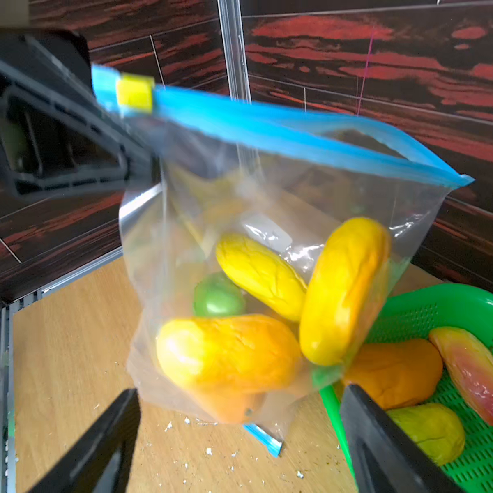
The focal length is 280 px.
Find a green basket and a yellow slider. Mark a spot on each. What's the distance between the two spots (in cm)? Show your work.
Green basket: pixel (474, 294), depth ≈ 35.5 cm
Yellow slider: pixel (134, 95), depth ≈ 11.3 cm
Difference in the image plane ≈ 37.0 cm
Depth difference = 35.5 − 11.3 = 24.2 cm
Distance = √(difference in the image plane² + depth difference²) = √(37.0² + 24.2²) = 44.2 cm
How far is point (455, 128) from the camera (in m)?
0.378
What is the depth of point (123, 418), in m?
0.087
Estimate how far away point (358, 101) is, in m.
0.479
